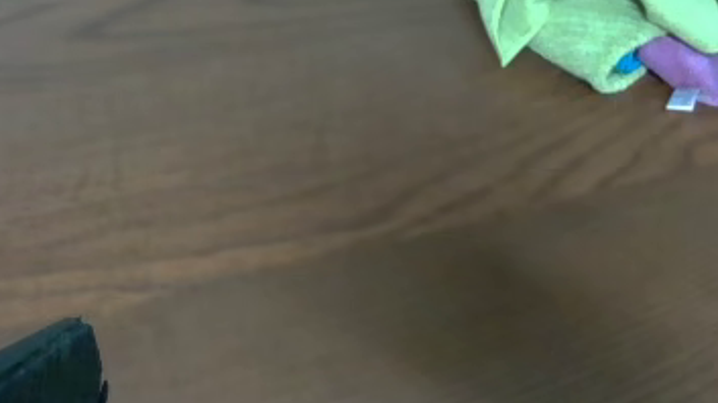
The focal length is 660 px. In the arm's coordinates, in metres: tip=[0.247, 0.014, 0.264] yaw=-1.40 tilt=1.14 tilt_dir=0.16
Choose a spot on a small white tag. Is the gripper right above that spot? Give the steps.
Small white tag: at (686, 94)
Where the gripper would land: below the image
Gap right in the image: about 0.205 m
Gap up in the image: about 0.311 m
Image right, in the arm's axes = (cos(yaw), sin(yaw)) = (cos(-1.40), sin(-1.40)) = (0.170, -0.985)
Image up, in the arm's axes = (-sin(yaw), cos(yaw)) = (0.985, 0.170)
Move = gap right * image right + gap up * image up = 0.205 * (0.170, -0.985) + 0.311 * (0.985, 0.170) = (0.341, -0.149) m
Target = tip + move = (0.247, 0.014) + (0.341, -0.149) = (0.588, -0.135) m
Length of the move = sqrt(0.341^2 + (-0.149)^2) = 0.372 m
Lined up (within 0.02 m)? 0.372 >= 0.02, so no
